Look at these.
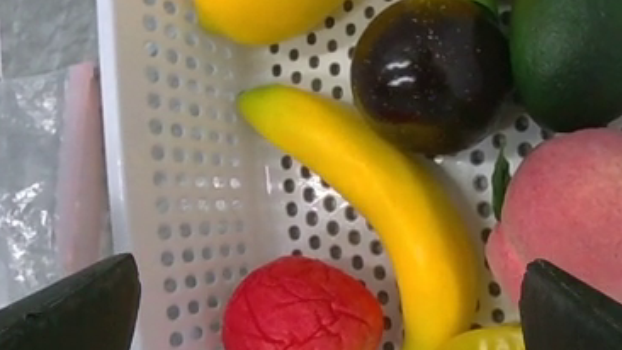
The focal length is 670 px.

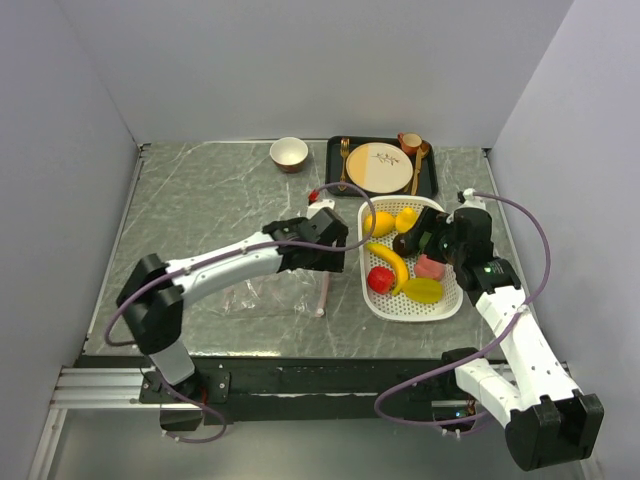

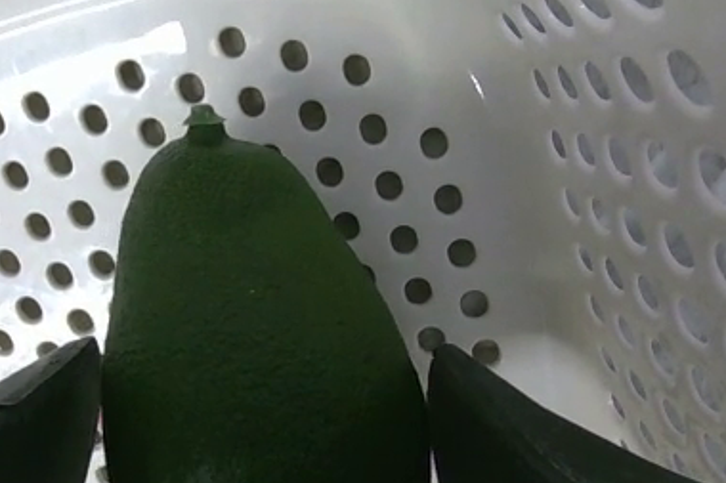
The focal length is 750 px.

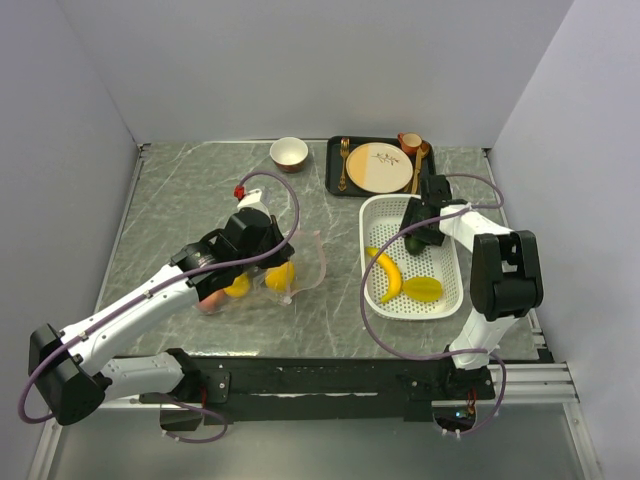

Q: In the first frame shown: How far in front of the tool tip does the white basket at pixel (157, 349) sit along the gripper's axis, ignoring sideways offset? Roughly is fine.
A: 4 centimetres along the approach axis.
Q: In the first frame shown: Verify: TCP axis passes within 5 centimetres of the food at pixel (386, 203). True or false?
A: false
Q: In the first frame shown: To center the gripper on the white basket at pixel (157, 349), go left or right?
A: For the white basket at pixel (157, 349), it's left.
